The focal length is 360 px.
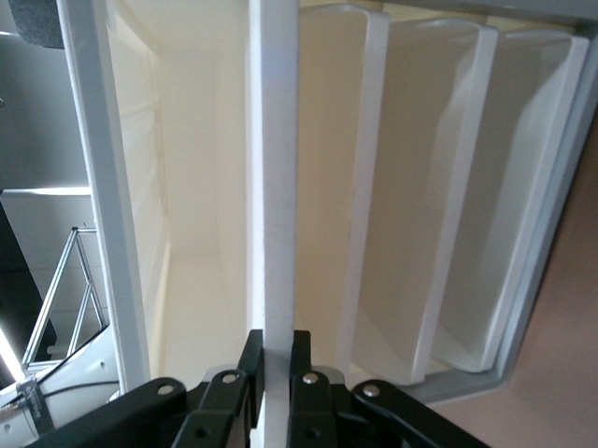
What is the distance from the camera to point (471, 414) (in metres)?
0.344

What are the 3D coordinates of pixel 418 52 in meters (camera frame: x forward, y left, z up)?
(0.252, -0.082, 0.123)

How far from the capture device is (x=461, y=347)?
0.319 m

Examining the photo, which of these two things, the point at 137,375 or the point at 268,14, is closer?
the point at 268,14

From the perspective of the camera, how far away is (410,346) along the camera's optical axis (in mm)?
283

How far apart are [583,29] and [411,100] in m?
0.103

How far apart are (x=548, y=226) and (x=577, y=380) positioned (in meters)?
0.107

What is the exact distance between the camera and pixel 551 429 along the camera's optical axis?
26.5cm

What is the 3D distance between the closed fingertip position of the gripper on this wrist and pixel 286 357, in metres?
0.028

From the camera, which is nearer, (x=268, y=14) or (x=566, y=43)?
(x=268, y=14)

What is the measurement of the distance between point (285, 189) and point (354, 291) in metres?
0.129

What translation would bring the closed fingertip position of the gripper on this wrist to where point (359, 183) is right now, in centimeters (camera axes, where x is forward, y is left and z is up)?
(4.1, -4.3, 8.7)

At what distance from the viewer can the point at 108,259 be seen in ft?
0.577

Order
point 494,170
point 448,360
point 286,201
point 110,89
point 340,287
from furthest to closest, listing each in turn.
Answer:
point 448,360, point 494,170, point 340,287, point 110,89, point 286,201

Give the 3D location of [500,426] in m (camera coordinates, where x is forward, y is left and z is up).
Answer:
(0.310, -0.172, -0.172)

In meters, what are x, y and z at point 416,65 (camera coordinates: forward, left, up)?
(0.256, -0.081, 0.116)

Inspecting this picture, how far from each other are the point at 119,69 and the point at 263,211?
0.116 m

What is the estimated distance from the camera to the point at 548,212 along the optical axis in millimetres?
249

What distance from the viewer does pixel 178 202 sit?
0.469 meters

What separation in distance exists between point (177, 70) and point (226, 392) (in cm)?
39.6

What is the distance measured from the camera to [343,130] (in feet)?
0.698

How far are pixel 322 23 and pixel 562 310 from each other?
0.250 meters

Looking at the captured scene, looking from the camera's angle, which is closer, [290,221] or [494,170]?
[290,221]

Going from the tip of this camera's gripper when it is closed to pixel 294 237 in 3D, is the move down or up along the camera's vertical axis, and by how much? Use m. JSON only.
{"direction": "up", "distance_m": 0.059}

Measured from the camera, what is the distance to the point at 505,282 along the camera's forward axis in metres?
0.274

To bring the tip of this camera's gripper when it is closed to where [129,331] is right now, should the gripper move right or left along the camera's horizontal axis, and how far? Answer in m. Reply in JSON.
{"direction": "left", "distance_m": 0.082}

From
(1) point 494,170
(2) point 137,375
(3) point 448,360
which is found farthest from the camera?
(3) point 448,360
